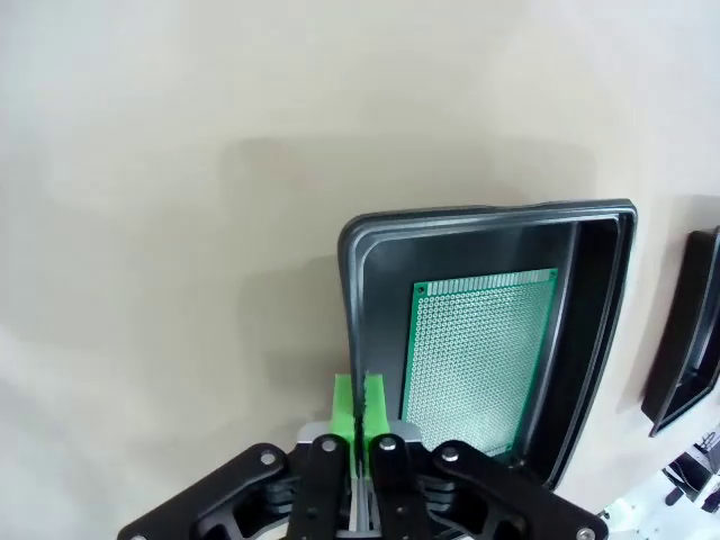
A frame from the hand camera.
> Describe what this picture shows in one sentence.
A gripper with green fingertips is holding the edge of a black tray with a green perforated circuit board in it, on a pale surface, with another black container partly visible at the right.
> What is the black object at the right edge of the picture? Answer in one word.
Tray
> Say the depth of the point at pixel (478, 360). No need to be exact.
174 mm.
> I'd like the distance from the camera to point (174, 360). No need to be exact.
158 mm.
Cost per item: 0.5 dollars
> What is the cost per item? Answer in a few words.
0.5 dollars
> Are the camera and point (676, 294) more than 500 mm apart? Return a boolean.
False
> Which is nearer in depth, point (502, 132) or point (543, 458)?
Point (502, 132).
